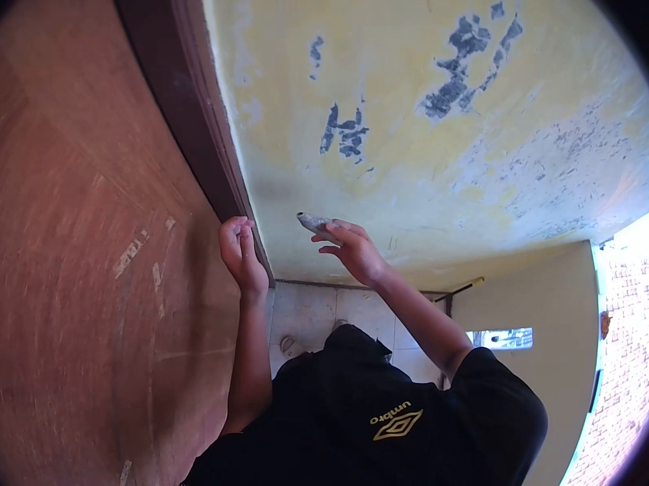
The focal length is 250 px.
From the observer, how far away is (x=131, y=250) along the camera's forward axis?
0.224 metres

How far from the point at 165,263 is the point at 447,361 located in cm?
49.8

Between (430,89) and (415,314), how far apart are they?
1.177 ft

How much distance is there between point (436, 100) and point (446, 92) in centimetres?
2.0

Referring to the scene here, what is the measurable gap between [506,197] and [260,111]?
0.545 meters

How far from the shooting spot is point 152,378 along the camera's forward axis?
0.845 feet

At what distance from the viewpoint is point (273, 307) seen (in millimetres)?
1425

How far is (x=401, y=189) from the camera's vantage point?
501 millimetres

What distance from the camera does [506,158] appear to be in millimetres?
348

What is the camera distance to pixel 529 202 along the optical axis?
460 millimetres

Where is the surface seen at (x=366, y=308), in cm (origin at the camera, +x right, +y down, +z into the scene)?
(26.5, 41.0, 151.6)

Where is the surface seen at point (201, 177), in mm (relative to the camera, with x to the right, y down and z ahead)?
(-219, -120, 399)

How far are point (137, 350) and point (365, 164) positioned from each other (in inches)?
18.30

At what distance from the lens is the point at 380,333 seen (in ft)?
4.760

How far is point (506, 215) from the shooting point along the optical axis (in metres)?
0.531

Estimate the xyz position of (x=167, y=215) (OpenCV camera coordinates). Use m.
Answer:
(-0.224, -0.042, 0.307)

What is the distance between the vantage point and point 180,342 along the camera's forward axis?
0.366 meters
